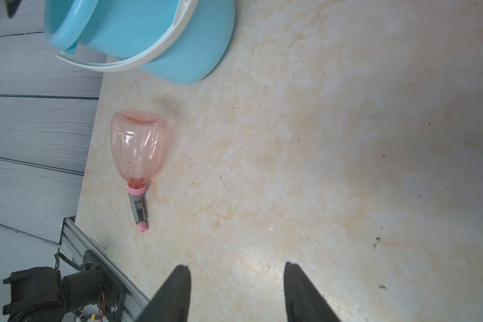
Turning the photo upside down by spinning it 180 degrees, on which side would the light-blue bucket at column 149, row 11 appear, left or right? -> Right.
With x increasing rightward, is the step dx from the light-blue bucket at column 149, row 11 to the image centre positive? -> Yes.
